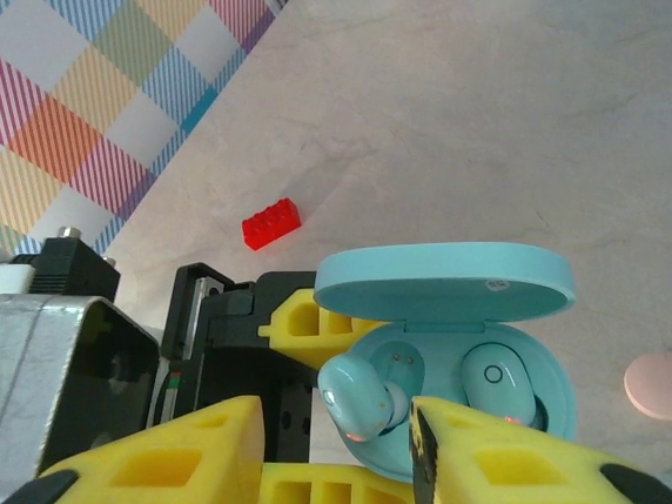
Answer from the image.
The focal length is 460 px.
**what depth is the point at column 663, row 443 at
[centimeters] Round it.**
29 centimeters.

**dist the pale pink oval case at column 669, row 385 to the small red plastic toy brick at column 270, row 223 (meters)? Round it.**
0.37 meters.

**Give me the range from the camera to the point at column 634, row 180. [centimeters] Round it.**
37 centimeters.

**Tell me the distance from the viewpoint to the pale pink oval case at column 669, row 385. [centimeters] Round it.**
29 centimeters.

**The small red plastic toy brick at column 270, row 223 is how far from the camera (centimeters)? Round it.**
50 centimeters.

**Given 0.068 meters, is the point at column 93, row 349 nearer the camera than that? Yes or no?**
No.

